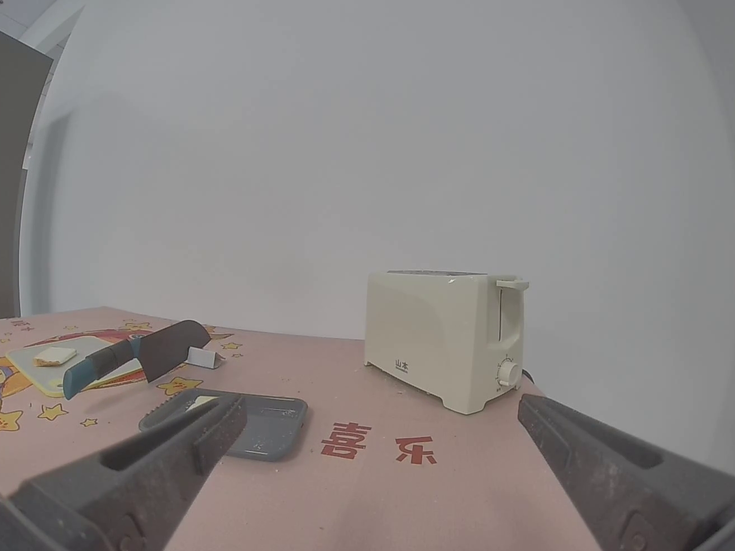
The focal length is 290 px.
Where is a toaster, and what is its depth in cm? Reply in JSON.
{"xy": [442, 331], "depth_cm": 34.3}
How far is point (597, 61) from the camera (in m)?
0.609
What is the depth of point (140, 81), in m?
0.750
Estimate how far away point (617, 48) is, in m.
0.603
